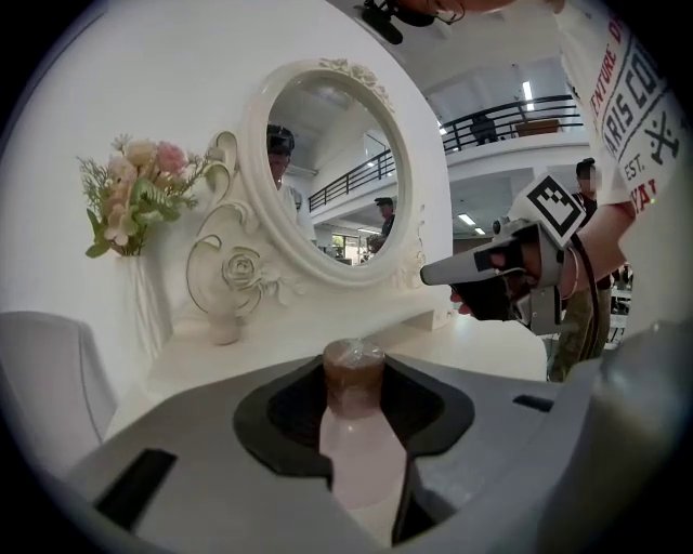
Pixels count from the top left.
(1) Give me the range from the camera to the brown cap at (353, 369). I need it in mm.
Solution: About 74mm from the camera.
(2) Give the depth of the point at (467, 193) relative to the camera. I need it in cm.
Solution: The point at (467, 193) sits about 272.4cm away.
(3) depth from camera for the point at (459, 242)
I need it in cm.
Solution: The camera is 446.3cm from the point at (459, 242).
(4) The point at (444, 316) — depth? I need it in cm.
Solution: Roughly 46.5cm from the viewpoint.
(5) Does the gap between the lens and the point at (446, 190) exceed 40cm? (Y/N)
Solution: Y
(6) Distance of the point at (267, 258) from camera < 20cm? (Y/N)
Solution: N
